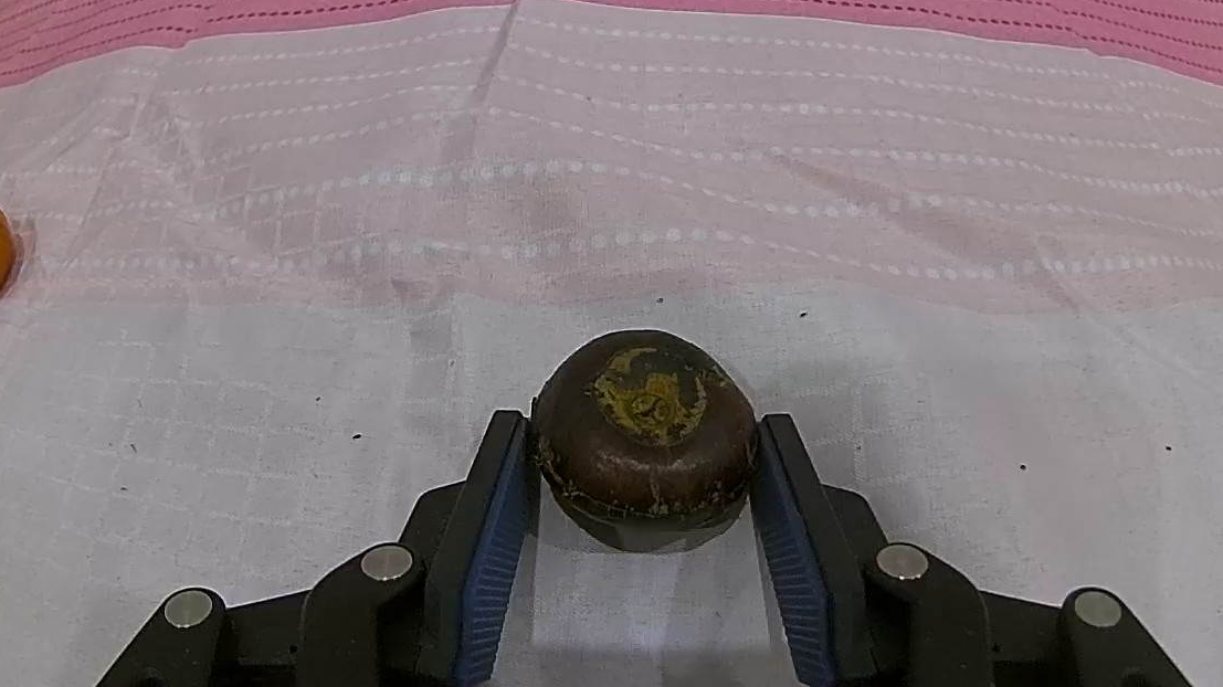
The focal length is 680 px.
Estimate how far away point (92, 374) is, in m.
0.130
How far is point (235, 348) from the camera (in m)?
0.136
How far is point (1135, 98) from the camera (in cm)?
20.4
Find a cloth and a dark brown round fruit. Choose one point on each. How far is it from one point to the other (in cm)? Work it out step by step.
Cloth: pixel (1007, 192), depth ≈ 16.8 cm
Dark brown round fruit: pixel (639, 426), depth ≈ 10.5 cm
Gap in the image plane ≈ 11.1 cm
Depth gap = 16.8 - 10.5 = 6.3 cm
Total distance = √(gap in the image plane² + depth gap²) = √(11.1² + 6.3²) = 12.8 cm
